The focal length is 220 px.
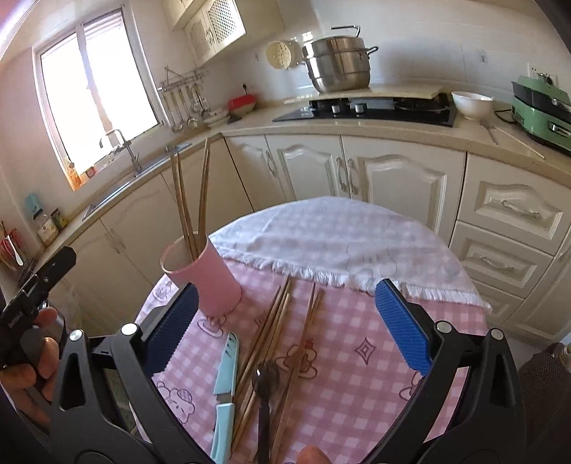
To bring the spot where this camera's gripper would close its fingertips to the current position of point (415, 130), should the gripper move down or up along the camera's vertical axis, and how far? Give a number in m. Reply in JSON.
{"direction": "up", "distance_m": 0.270}

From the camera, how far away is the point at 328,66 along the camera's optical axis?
0.724 meters

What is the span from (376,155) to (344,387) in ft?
2.029

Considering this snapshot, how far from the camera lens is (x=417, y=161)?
52.9 cm

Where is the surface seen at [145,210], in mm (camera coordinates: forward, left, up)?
(1008, 766, 54)

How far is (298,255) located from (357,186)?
49.0 centimetres

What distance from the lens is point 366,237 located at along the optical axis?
13.79 inches

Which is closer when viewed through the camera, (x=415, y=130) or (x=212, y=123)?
(x=415, y=130)

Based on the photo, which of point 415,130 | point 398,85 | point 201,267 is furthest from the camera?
point 398,85

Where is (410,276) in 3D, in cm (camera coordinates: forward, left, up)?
(26.6, -17.0, -7.8)

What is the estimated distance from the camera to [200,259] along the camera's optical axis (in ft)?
0.839

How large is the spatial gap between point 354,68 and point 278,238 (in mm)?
755

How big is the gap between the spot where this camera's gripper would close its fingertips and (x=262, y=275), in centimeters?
23.5

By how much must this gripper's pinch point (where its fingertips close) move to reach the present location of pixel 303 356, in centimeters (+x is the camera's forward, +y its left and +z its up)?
(9.8, -1.7, -12.7)

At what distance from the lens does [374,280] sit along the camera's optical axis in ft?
0.922

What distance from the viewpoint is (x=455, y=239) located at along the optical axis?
1.820 feet

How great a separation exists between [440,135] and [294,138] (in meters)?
0.554

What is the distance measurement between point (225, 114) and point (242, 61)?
0.509 metres

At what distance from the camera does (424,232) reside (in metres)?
0.318

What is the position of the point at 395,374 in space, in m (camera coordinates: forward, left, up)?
(0.174, -0.117, -0.168)

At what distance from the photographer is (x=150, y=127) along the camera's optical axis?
4.661ft

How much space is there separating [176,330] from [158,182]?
3.839 ft

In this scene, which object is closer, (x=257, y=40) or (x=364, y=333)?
(x=364, y=333)

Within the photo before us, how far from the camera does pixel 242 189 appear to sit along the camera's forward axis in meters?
1.427

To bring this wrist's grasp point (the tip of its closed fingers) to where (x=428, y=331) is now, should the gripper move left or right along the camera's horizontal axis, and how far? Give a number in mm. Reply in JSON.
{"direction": "right", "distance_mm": 51}

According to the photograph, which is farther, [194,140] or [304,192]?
[194,140]

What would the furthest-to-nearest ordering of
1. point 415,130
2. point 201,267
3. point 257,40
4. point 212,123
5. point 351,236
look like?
point 212,123 > point 257,40 > point 415,130 > point 351,236 > point 201,267
